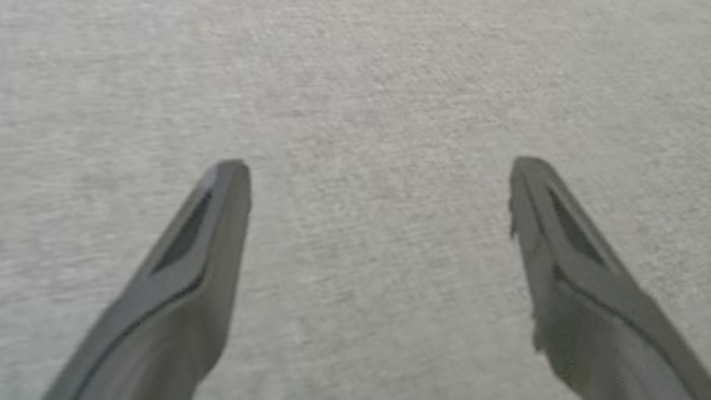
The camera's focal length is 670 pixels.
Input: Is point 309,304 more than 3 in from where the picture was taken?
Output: yes
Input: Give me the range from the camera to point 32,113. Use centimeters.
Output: 15.5 cm
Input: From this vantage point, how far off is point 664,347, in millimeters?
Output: 72 mm
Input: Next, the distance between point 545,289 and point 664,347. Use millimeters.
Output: 17 mm
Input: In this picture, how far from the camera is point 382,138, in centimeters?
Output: 16.9 cm
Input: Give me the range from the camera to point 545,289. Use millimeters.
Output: 86 mm
